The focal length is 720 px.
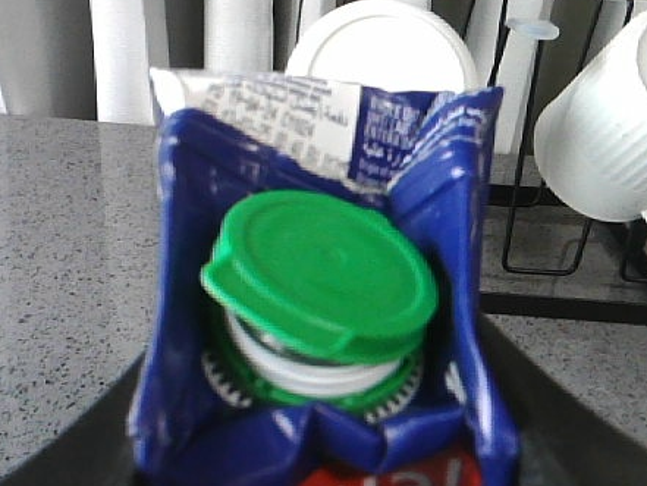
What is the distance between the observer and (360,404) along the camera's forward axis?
92 mm

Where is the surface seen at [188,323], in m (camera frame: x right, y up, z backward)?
(-0.018, -0.010, -0.096)

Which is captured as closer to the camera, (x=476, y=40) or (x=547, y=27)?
(x=547, y=27)

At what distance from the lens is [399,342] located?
92 mm

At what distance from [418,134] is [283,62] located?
43.1cm

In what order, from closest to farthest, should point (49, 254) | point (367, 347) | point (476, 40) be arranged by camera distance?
point (367, 347) → point (49, 254) → point (476, 40)

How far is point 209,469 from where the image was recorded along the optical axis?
85 millimetres

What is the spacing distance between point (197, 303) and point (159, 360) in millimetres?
11

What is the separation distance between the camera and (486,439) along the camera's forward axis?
79mm

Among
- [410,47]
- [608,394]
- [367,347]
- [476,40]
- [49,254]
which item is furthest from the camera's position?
[476,40]

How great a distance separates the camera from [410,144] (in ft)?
0.418

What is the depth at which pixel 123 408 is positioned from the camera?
0.290 feet

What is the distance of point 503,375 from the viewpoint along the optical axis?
0.093 meters

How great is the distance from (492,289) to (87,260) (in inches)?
8.97

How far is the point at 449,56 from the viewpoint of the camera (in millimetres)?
303

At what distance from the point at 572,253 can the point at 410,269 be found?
0.372 metres

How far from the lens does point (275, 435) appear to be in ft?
0.292

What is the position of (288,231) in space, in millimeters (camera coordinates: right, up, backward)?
(-5, 2, -98)

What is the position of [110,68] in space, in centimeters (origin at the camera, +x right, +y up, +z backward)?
(-16.1, 13.2, -54.3)

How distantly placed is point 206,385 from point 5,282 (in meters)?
0.338

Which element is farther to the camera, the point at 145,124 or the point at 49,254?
the point at 145,124

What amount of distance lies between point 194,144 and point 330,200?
0.075 ft

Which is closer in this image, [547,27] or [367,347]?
[367,347]
